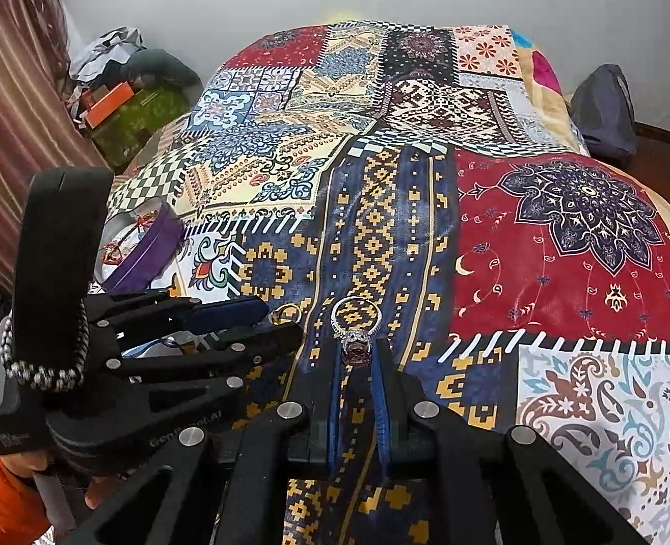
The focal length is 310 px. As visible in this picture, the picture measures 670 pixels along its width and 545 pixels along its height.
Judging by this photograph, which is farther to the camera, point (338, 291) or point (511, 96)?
point (511, 96)

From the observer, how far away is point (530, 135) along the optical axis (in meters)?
0.34

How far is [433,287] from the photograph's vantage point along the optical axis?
0.537ft

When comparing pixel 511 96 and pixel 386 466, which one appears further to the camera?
pixel 511 96

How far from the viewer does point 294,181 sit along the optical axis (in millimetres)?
230

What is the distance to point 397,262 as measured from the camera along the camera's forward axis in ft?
0.62

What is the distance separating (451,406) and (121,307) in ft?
0.57

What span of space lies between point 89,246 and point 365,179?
0.576 ft

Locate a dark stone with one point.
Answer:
[358,352]

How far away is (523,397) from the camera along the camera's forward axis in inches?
3.61

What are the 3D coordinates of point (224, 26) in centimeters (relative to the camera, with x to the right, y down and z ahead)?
(-56.1, -120.7, 112.7)

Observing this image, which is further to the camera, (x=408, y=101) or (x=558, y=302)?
(x=408, y=101)

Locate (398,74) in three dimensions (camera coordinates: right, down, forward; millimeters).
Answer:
(109, -357, 478)

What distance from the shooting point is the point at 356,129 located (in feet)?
1.09

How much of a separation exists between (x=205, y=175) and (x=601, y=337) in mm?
325

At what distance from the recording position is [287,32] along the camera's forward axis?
60.1cm

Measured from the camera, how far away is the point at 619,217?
12.7 centimetres

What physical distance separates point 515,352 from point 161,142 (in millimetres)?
1261
